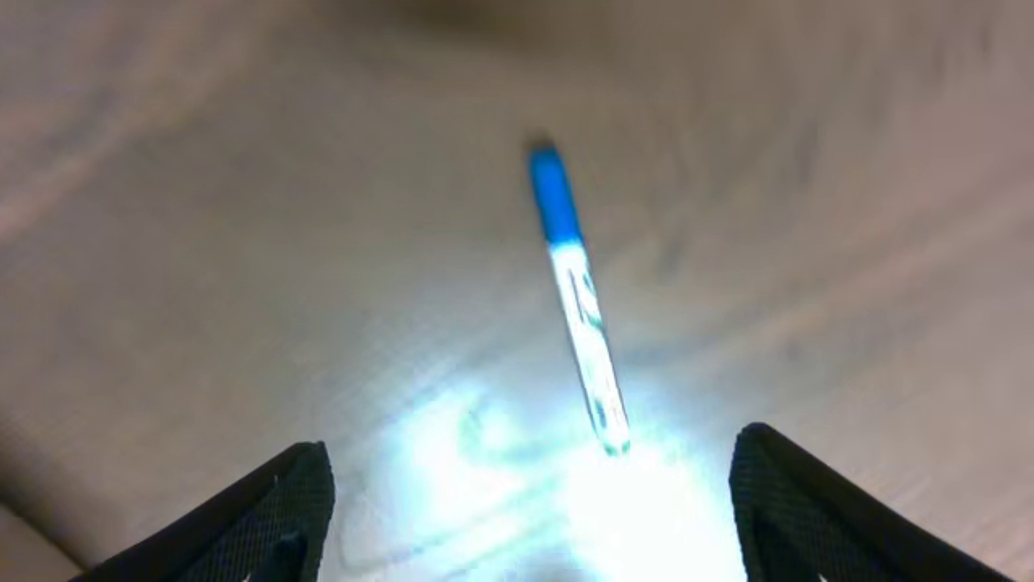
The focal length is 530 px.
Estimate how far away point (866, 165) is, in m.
0.230
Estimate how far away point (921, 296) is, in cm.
24.3
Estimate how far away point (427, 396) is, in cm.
24.9
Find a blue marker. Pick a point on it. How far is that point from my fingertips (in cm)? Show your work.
Where the fingertips would meet: at (511, 481), depth ≈ 9.5 cm
Blue marker: at (554, 199), depth ≈ 21.8 cm
Ahead = object depth − fingertip depth = 21.8 − 9.5 = 12.3 cm
Right of the fingertips ≈ 1.8 cm
Down from the fingertips ≈ -7.2 cm
Distance = √(ahead² + right² + down²) = √(12.3² + 1.8² + (-7.2)²) = 14.4 cm
